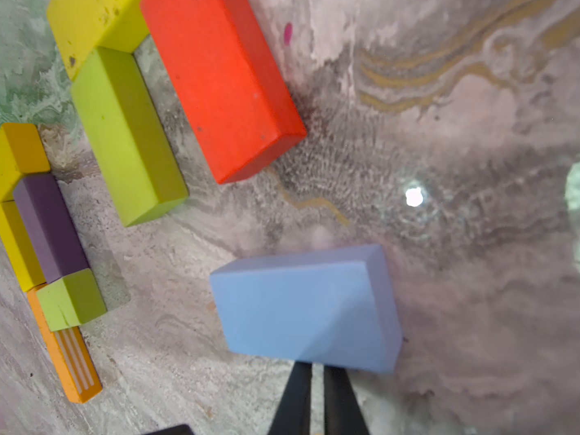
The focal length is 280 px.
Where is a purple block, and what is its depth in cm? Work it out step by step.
Location: (36, 193)
Endpoints: (28, 233), (70, 217)
Size in pixels = √((70 - 28)² + (233 - 217)²) = 45 px
Real size ≈ 2.7 cm
Distance = focal length · real size / size in pixels = 280 · 2.7 / 45 = 16.8 cm
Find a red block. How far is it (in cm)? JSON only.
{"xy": [242, 115], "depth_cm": 7.5}
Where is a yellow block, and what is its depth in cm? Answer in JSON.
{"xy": [14, 159], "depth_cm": 16.4}
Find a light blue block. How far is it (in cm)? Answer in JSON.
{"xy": [302, 307], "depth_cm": 7.8}
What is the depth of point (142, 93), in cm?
11.2
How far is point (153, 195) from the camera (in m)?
0.104
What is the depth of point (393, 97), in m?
0.070
